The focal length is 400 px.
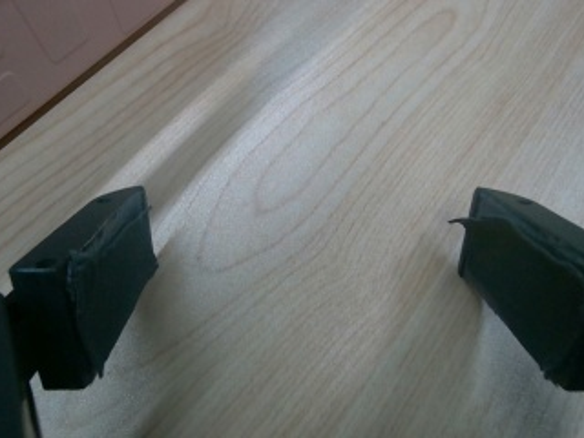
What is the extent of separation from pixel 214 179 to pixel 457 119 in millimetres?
79

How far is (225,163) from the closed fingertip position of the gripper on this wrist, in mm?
32

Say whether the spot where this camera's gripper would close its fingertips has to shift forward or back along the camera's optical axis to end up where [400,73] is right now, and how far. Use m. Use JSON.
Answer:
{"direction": "forward", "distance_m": 0.023}

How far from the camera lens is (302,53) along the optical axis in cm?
13.7

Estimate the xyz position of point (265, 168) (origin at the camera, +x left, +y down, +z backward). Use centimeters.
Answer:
(0.8, -1.5, -11.8)

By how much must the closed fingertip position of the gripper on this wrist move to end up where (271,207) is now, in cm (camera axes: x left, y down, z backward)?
(1.2, -0.5, -0.1)

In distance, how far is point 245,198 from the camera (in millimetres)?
113

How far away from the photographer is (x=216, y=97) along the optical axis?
128 mm

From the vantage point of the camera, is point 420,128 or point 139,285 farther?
point 420,128

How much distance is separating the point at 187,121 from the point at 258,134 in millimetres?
23

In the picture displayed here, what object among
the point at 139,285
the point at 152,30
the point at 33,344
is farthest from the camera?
the point at 152,30

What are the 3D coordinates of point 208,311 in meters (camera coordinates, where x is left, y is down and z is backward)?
(0.021, 0.023, -0.100)

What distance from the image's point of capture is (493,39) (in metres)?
0.14

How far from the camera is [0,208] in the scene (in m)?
0.11

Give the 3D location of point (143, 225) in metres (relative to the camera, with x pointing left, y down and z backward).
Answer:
(0.034, 0.001, -0.088)

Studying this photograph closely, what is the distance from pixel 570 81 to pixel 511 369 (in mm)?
101

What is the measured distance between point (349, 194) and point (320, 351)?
0.04 m

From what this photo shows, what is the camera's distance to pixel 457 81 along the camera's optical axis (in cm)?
13.5

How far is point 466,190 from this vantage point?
0.386 feet

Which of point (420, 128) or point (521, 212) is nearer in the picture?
point (521, 212)

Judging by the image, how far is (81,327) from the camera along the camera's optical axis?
0.06m

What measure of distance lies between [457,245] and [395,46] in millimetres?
75

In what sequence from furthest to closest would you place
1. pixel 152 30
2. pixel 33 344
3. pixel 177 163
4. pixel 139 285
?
pixel 152 30
pixel 177 163
pixel 139 285
pixel 33 344

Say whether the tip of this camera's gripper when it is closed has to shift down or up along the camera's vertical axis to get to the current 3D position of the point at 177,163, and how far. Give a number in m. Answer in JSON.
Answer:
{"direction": "up", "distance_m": 0.019}

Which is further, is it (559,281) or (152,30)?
(152,30)

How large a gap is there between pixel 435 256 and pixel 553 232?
38mm

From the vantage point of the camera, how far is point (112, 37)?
0.419 feet
